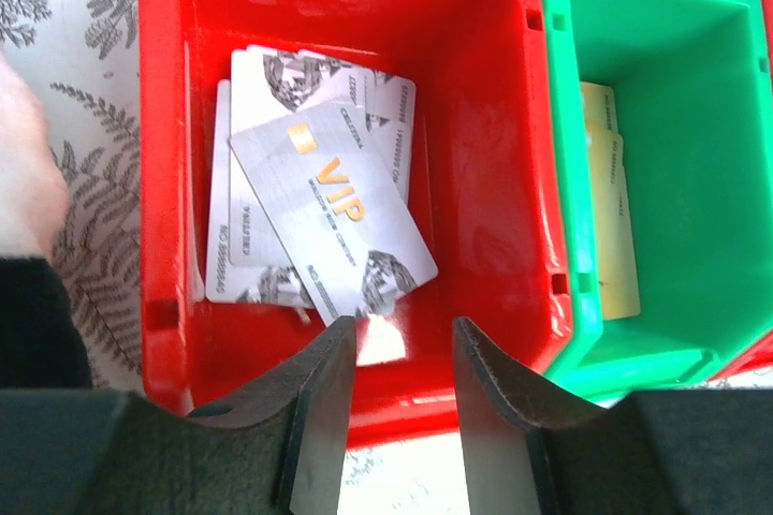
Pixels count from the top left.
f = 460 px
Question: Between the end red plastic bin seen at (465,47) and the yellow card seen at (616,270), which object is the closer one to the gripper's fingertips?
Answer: the end red plastic bin

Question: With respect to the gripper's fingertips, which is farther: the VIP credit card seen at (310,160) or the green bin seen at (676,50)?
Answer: the green bin

